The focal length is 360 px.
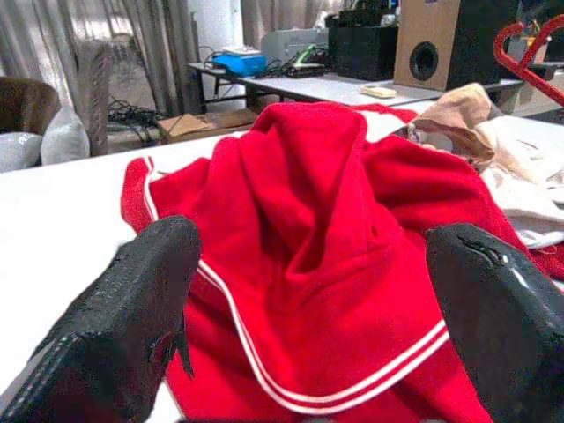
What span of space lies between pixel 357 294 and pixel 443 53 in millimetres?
1048

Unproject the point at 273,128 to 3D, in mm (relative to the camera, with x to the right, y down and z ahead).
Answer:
(-8, -63, 264)

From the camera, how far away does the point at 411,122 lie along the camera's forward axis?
13.99 inches

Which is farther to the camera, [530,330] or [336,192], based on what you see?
[336,192]

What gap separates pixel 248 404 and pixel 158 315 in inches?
6.24

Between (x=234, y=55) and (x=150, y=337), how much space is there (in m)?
1.52

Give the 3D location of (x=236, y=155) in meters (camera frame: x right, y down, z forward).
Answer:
(-0.035, -0.042, 0.260)

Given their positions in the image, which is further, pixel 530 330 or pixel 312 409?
pixel 312 409

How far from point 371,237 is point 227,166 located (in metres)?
0.12

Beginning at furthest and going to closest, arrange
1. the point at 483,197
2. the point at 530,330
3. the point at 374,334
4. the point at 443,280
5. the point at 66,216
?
1. the point at 66,216
2. the point at 483,197
3. the point at 374,334
4. the point at 443,280
5. the point at 530,330

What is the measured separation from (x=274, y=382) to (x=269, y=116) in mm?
182

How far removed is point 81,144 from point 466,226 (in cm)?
128.3

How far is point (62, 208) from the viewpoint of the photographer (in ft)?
1.48

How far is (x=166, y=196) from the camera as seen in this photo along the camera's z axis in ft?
0.90

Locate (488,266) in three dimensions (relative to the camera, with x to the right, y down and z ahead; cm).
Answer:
(4.1, 1.1, 7.2)

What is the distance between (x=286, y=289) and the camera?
8.65 inches

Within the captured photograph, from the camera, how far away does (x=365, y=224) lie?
0.20 metres

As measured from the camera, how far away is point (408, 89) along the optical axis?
1.09 metres

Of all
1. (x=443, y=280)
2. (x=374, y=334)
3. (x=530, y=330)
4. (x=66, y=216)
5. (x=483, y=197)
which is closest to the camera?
(x=530, y=330)

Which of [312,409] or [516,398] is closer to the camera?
[516,398]

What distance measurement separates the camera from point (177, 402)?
0.682ft

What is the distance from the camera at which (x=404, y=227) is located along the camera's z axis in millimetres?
258

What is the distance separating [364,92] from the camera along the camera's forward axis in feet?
3.42
